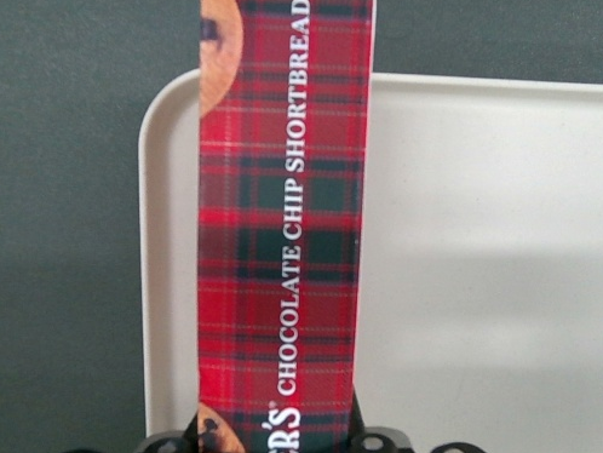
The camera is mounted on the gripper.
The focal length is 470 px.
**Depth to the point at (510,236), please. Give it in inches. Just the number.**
8.4

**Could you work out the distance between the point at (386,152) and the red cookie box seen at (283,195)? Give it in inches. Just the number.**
4.2

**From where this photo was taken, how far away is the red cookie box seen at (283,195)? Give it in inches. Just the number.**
4.4

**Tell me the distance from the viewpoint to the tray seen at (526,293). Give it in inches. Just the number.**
8.6

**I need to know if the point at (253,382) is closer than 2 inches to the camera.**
no

